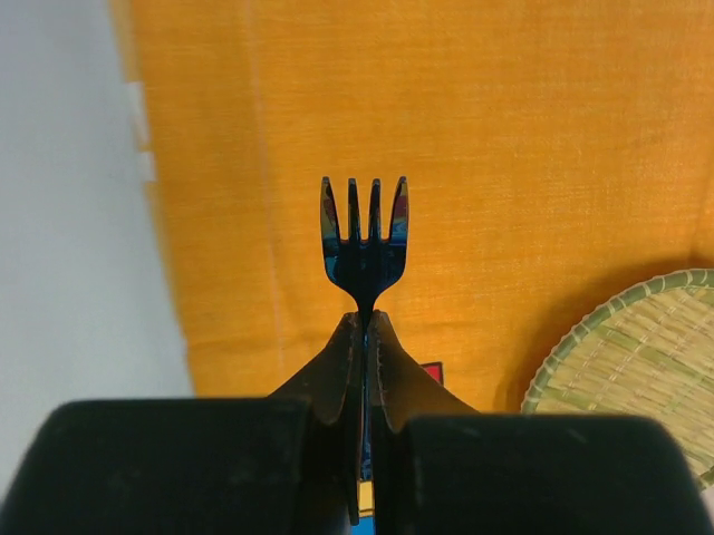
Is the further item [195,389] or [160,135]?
[195,389]

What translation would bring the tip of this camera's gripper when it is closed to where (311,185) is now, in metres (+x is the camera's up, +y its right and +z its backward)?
(0.058, -0.025, -0.058)

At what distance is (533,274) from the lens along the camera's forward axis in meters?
0.240

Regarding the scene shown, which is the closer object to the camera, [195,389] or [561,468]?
[561,468]

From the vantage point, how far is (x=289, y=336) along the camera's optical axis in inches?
9.20

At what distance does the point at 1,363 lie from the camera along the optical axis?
0.719 feet

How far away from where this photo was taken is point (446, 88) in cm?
20.0

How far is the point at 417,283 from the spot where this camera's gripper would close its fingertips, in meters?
0.089

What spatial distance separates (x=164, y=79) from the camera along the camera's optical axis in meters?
0.184

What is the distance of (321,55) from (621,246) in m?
0.189

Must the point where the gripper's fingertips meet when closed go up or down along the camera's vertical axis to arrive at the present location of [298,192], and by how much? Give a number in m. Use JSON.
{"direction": "up", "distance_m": 0.055}

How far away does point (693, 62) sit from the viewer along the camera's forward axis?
0.690 feet

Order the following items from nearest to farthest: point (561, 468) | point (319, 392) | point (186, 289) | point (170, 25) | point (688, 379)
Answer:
1. point (561, 468)
2. point (319, 392)
3. point (170, 25)
4. point (186, 289)
5. point (688, 379)

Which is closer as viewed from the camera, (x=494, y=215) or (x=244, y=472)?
(x=244, y=472)

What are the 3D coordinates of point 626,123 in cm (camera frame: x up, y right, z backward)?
(7.3, 13.2, -21.6)

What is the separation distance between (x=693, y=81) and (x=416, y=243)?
15.8 cm

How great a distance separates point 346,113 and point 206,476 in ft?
0.618

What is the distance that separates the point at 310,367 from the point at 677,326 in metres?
0.257

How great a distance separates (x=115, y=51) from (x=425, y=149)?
0.140 meters

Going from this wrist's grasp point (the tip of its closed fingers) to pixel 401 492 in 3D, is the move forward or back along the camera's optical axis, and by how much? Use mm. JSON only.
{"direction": "back", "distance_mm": 106}

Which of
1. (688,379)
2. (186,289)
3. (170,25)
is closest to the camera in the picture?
(170,25)

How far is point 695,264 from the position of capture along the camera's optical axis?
9.89 inches

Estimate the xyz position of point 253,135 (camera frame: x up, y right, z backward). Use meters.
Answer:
(0.060, -0.049, -0.196)

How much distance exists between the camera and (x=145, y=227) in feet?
0.672

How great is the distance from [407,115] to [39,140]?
0.162 meters

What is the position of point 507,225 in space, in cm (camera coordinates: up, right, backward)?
(2.2, 7.6, -22.8)

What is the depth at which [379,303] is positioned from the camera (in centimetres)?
23.4
